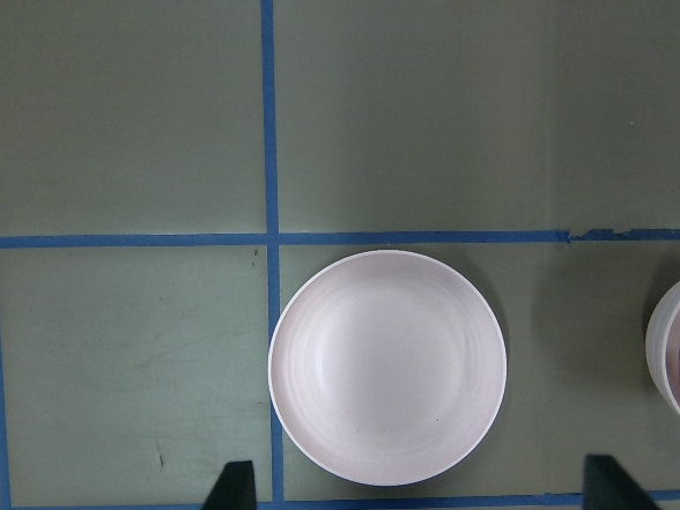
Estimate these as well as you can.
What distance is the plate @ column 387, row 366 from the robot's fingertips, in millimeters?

312 mm

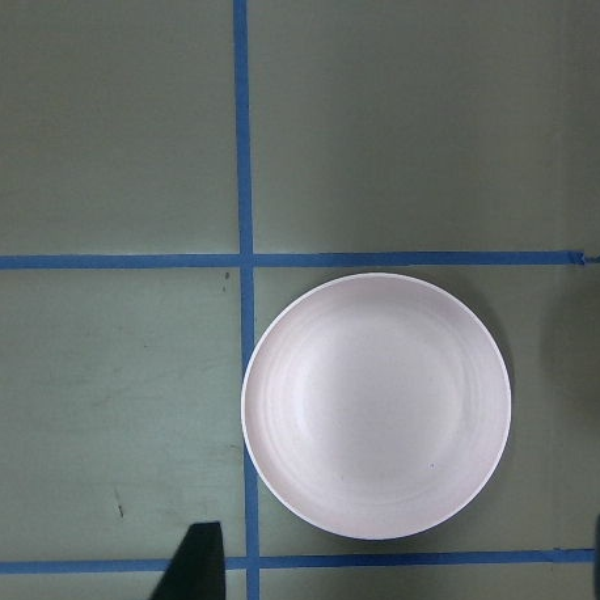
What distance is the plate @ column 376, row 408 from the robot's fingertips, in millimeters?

313 mm

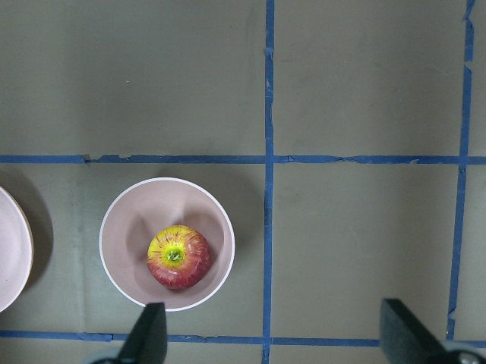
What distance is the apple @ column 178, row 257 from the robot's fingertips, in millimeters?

244 mm

